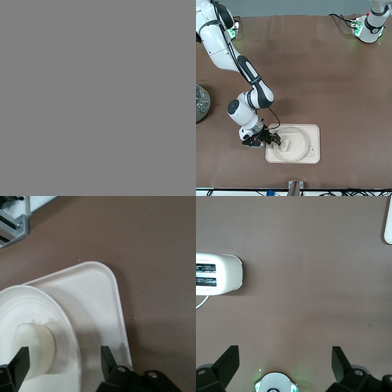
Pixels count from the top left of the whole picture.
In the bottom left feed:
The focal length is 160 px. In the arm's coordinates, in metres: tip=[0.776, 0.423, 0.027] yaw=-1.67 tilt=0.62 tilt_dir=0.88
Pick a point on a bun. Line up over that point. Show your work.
Bun: at (35, 344)
Where the gripper would land: (74, 350)
Gap right in the picture ≈ -0.034 m
Gap up in the picture ≈ 0.008 m
Picture right, in the arm's axes = (cos(yaw), sin(yaw)) = (cos(-1.67), sin(-1.67)) = (-0.099, -0.995)
Picture up, in the arm's axes = (-sin(yaw), cos(yaw)) = (0.995, -0.099)
Move = gap right · picture right + gap up · picture up = -0.034 · (-0.099, -0.995) + 0.008 · (0.995, -0.099) = (0.011, 0.033) m
New position = tip + move = (0.776, 0.423) + (0.011, 0.033) = (0.787, 0.456) m
Distance to move = √(0.011² + 0.033²) = 0.035 m
Lined up before moving (within 0.02 m)? 0.035 ≥ 0.02, so no
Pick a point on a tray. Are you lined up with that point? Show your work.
Tray: at (101, 288)
Where the gripper would land: (74, 350)
Gap right in the picture ≈ 0.034 m
Gap up in the picture ≈ 0.069 m
Picture right, in the arm's axes = (cos(yaw), sin(yaw)) = (cos(-1.67), sin(-1.67)) = (-0.099, -0.995)
Picture up, in the arm's axes = (-sin(yaw), cos(yaw)) = (0.995, -0.099)
Move = gap right · picture right + gap up · picture up = 0.034 · (-0.099, -0.995) + 0.069 · (0.995, -0.099) = (0.065, -0.041) m
New position = tip + move = (0.776, 0.423) + (0.065, -0.041) = (0.841, 0.382) m
Distance to move = √(0.065² + (-0.041)²) = 0.077 m
Lined up (within 0.02 m)? 0.077 ≥ 0.02, so no
